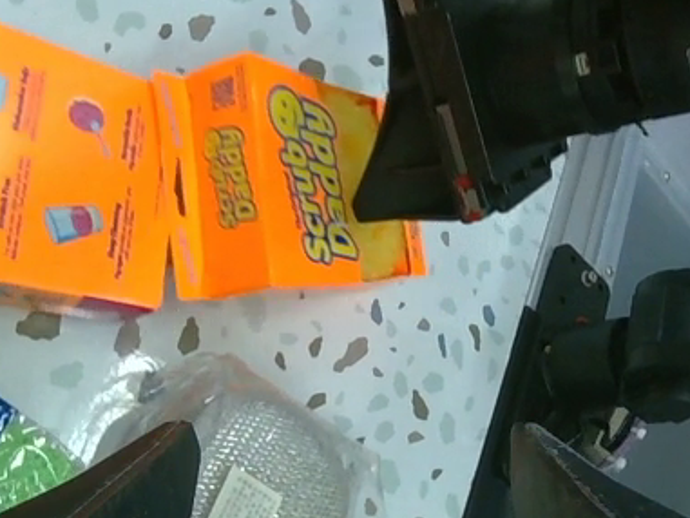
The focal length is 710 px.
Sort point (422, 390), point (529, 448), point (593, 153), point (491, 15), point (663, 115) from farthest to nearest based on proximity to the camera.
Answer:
point (593, 153) > point (422, 390) > point (491, 15) > point (663, 115) > point (529, 448)

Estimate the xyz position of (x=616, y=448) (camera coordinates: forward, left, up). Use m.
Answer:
(0.512, -0.205, -0.143)

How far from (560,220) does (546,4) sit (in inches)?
13.10

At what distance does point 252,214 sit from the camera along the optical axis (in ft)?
1.012

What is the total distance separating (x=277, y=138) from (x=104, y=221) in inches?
3.25

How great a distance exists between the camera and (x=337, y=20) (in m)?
0.467

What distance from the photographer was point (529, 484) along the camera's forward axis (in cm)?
12.5

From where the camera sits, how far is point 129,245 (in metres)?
0.301

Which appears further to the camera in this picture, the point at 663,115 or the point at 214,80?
the point at 214,80

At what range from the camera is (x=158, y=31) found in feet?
1.257

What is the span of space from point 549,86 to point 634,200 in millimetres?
432

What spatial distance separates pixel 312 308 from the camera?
403 mm

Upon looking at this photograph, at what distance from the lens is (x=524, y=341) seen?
50.7 cm

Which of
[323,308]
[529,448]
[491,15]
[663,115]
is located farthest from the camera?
[323,308]

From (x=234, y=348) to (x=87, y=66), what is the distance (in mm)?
149

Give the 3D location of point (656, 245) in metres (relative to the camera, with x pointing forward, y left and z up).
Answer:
(0.656, -0.296, 0.013)

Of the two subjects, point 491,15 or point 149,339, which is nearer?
point 491,15

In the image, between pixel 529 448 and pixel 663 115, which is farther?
pixel 663 115

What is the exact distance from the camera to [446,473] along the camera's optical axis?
438 mm

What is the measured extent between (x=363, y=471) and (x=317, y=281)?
5.40 inches

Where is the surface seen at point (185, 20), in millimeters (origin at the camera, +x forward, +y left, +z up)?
(395, 85, 127)

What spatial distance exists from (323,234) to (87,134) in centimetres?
10.8

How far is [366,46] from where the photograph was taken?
47.8 centimetres
